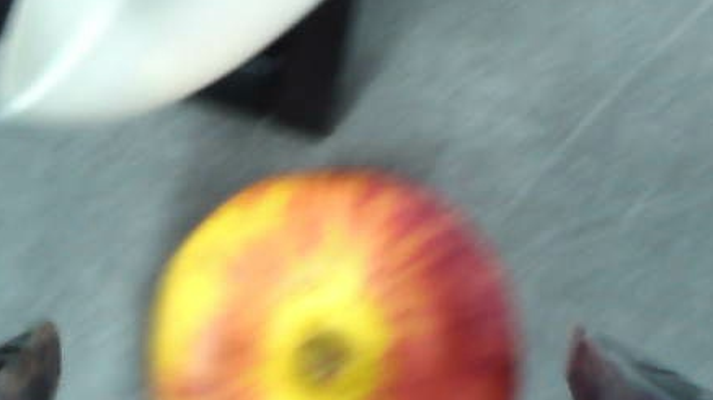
<question>How far do I shift left or right to line up with the apple? Reply in plain English.</question>
<answer>About 3 mm right, I think.</answer>
